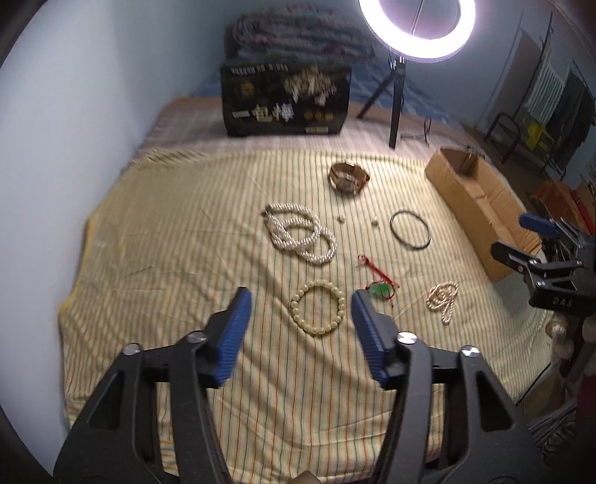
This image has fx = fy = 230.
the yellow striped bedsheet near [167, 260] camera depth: 25.2 centimeters.
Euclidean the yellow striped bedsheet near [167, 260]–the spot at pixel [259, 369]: 16.8 centimeters.
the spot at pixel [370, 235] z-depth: 30.4 centimeters.
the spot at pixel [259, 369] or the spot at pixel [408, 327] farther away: The spot at pixel [408, 327].
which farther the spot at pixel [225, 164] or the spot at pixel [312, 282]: The spot at pixel [225, 164].
